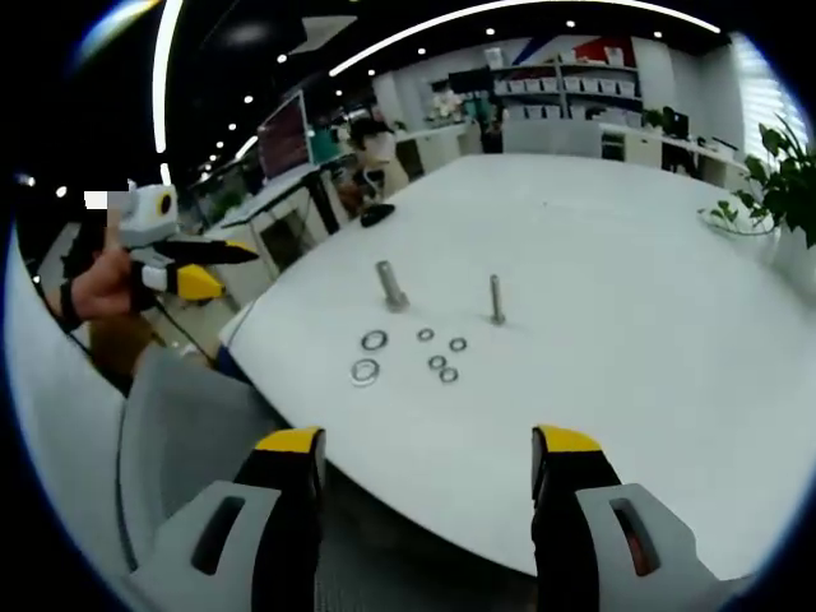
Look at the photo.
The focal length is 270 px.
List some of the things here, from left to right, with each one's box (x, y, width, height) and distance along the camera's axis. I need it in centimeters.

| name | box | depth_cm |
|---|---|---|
| computer monitor | [258, 91, 56, 87] | 64.4 |
| metal washer | [351, 358, 29, 28] | 29.7 |
| black computer mouse | [361, 204, 34, 23] | 64.5 |
| metal washer | [361, 330, 27, 22] | 33.2 |
| silver metal bolt | [376, 261, 33, 51] | 35.6 |
| metal washer | [439, 367, 20, 17] | 26.5 |
| silver metal bolt | [490, 274, 16, 51] | 29.3 |
| white storage bin | [525, 106, 17, 13] | 344.4 |

